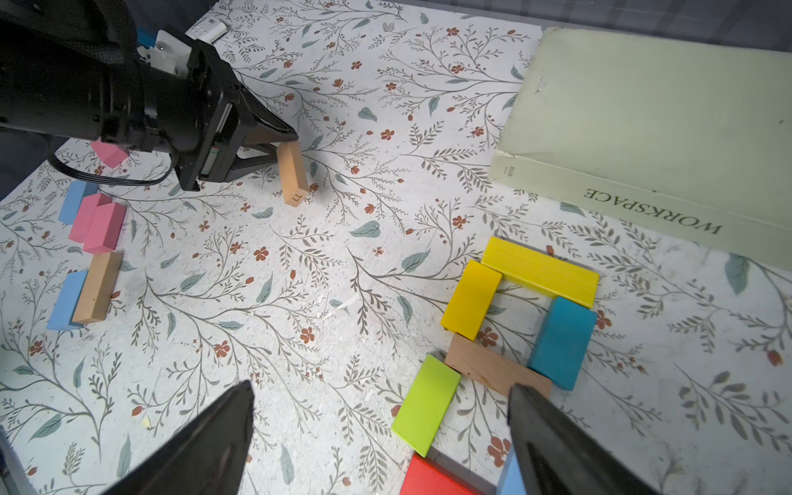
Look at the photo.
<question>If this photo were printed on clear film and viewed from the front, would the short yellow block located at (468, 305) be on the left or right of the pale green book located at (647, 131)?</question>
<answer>Left.</answer>
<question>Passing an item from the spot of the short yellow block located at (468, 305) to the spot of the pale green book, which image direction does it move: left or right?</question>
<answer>Right.</answer>
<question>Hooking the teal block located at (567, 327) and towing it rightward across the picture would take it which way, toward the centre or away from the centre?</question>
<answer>Away from the centre.</answer>
